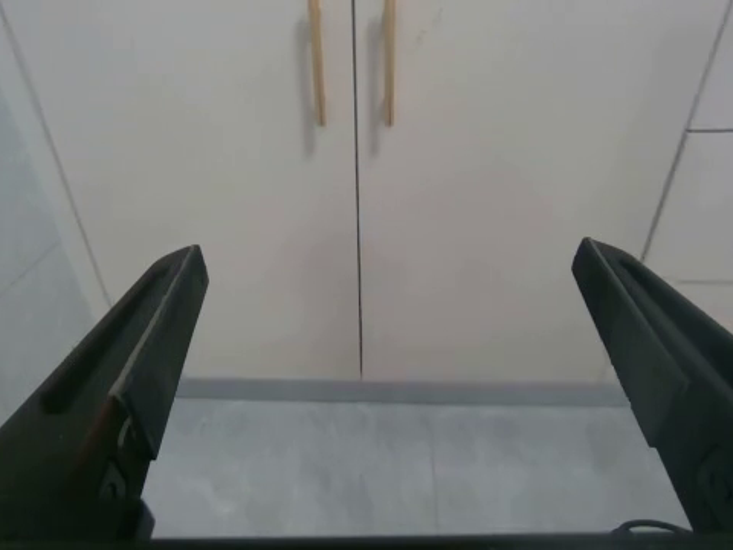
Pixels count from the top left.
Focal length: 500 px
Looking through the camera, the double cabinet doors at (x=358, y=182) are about 660 millimeters away.
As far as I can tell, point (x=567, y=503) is 808 millimeters from the camera.
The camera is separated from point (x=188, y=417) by 930 millimeters.
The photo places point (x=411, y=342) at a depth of 817 millimeters.
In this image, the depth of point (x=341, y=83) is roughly 588 millimeters.
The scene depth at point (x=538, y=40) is 558 millimeters.
